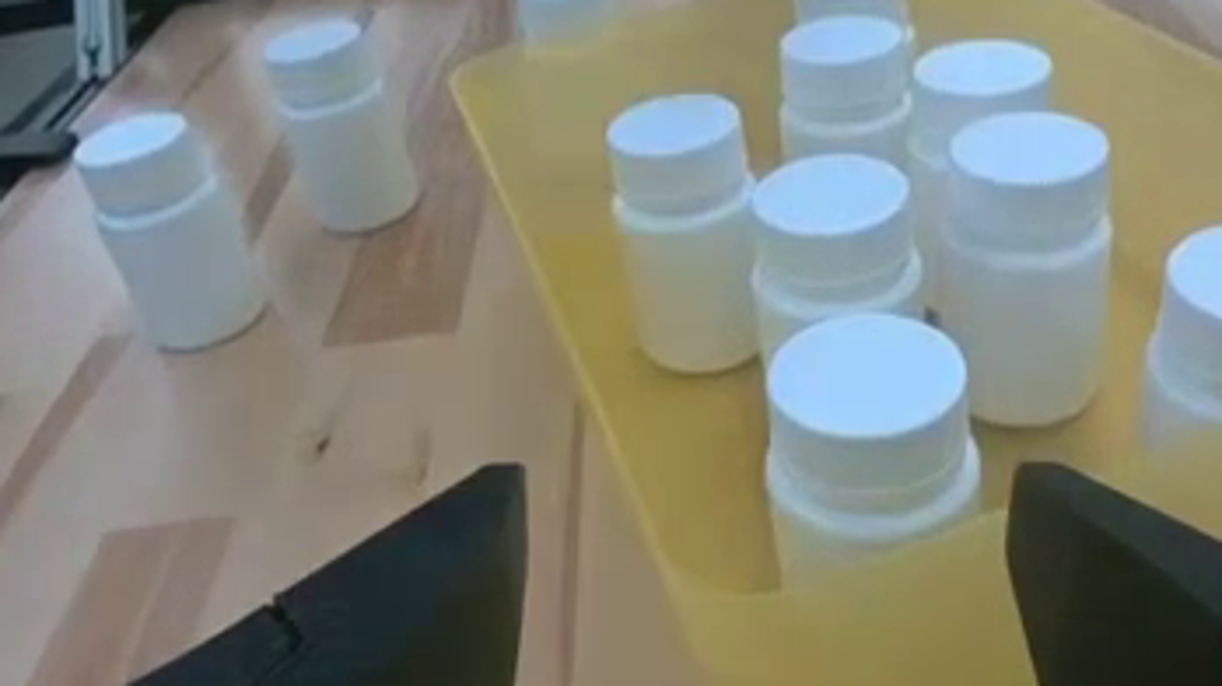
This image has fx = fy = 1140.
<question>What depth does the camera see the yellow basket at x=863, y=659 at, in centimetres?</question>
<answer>About 19 cm</answer>
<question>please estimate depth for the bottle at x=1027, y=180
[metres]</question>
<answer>About 0.25 m</answer>
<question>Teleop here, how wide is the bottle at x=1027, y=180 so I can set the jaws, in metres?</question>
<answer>About 0.04 m</answer>
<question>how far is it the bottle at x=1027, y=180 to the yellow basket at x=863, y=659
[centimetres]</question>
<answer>About 12 cm</answer>
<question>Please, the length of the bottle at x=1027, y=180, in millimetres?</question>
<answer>About 76 mm</answer>
